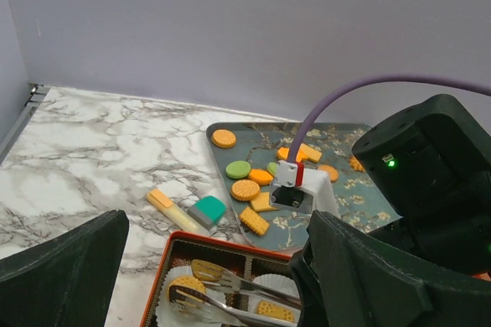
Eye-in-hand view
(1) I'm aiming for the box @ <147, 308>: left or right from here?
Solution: Left!
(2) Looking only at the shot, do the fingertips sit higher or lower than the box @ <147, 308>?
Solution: In the shot, the fingertips appear higher than the box @ <147, 308>.
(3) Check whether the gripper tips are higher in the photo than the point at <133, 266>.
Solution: Yes.
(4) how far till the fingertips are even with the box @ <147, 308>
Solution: The box @ <147, 308> is 3.7 centimeters ahead.
